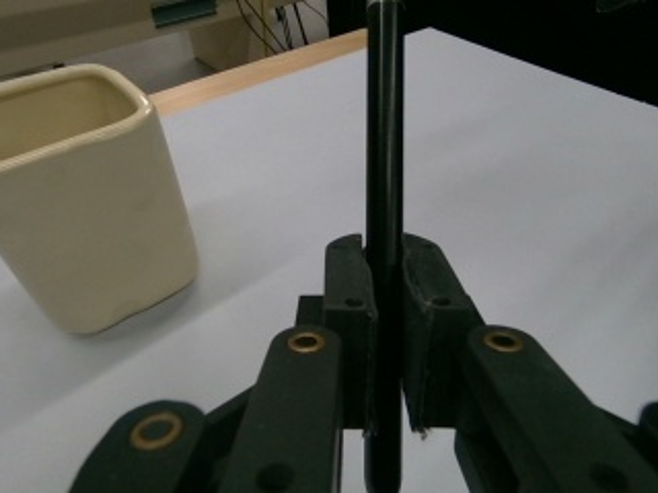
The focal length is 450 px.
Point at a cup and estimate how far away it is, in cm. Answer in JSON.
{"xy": [66, 194], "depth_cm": 17.7}
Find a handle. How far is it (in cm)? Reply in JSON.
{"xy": [385, 155], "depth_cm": 7.7}
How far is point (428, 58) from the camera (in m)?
0.507
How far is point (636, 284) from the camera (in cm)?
26.0
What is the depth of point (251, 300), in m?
0.252
